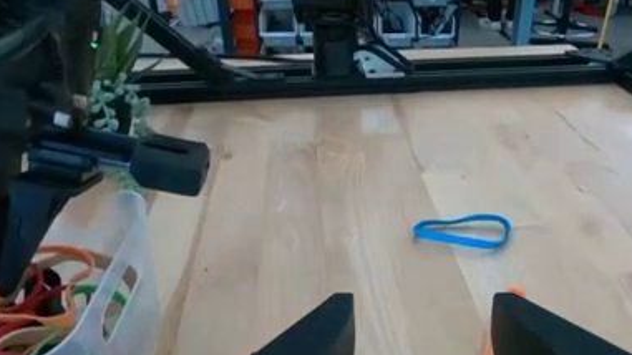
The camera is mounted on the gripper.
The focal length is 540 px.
Need the farther of point (131, 34) and point (4, 73) from the camera.
=> point (131, 34)
Of point (38, 130) and point (133, 277), which sits deeper in the scene?
=> point (133, 277)
Estimate how far from the lens point (90, 184) is. [metres]
=> 0.269 m
Does point (325, 138) or point (410, 231) sit farther from the camera?
=> point (325, 138)
